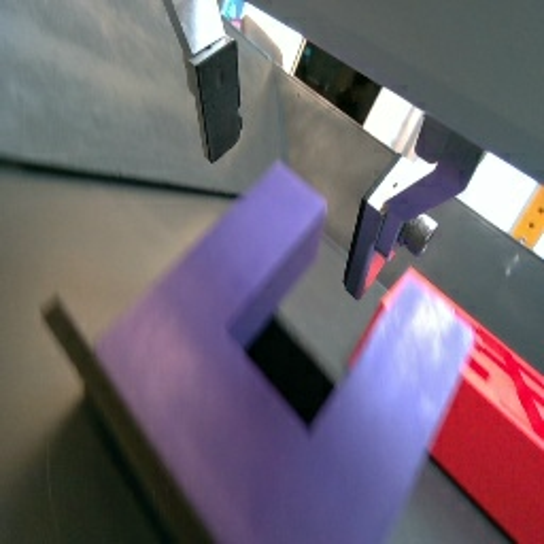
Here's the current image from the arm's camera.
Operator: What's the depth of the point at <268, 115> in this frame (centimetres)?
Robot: Approximately 56.8 centimetres.
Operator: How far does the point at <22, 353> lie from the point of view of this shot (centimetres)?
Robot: 13.6 centimetres, roughly.
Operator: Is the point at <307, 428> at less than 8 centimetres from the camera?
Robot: no
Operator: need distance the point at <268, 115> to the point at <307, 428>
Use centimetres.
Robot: The distance is about 48.9 centimetres.
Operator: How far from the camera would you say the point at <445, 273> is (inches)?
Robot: Looks like 19.8 inches.
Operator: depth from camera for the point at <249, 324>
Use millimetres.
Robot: 136 millimetres.
